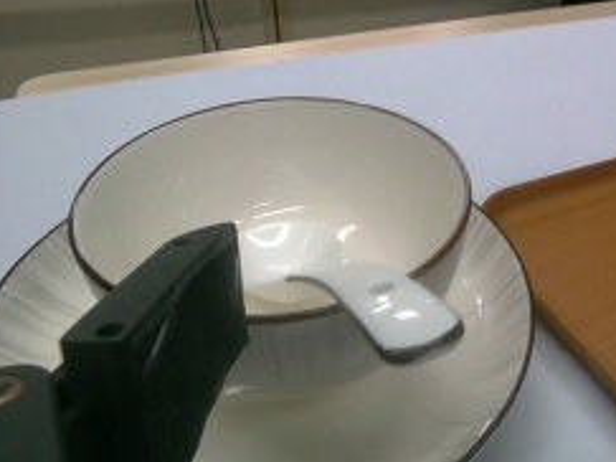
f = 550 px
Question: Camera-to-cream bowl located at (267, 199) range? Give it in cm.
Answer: 22.2 cm

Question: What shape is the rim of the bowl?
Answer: The rim of the bowl is round.

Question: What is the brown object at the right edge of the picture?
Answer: A wooden tray

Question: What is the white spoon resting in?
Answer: The white spoon is resting in the cream bowl.

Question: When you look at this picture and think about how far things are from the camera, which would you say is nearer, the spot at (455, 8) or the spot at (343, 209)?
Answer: The spot at (343, 209)

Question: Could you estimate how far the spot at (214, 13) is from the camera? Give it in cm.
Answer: 137.9 cm

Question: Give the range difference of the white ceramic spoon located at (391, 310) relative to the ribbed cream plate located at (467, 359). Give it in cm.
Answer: -7.0 cm

